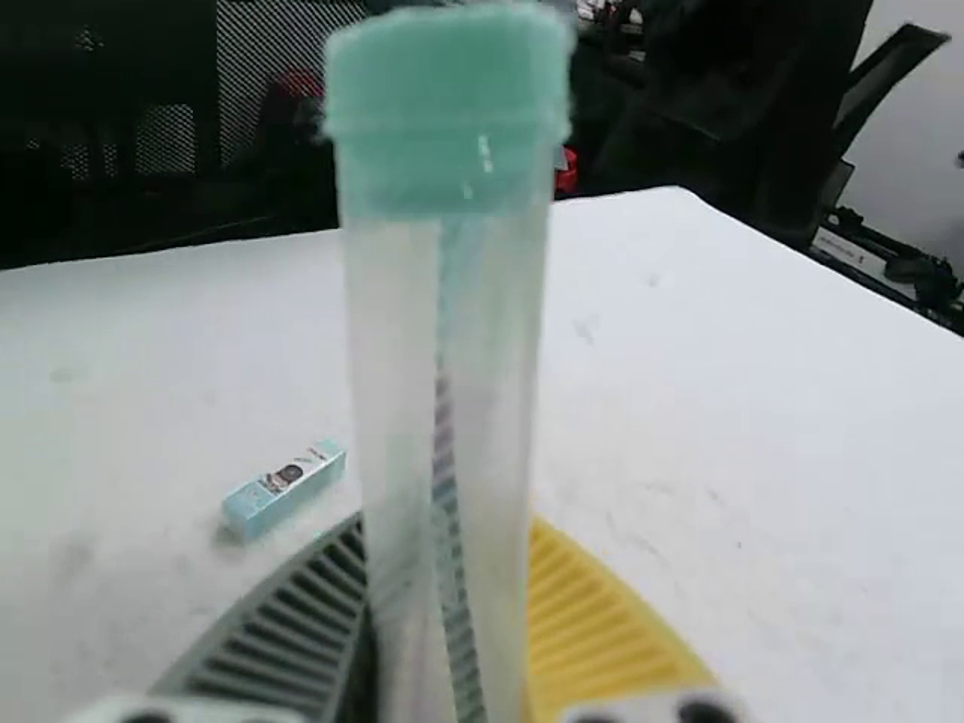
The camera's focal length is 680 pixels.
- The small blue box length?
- Approx. 60mm
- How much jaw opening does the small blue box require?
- Approx. 18mm
